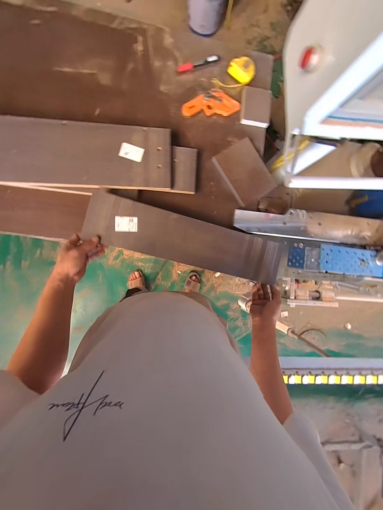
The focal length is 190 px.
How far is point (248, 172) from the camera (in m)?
0.60
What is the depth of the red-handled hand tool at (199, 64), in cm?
61.3
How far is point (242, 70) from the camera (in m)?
0.61
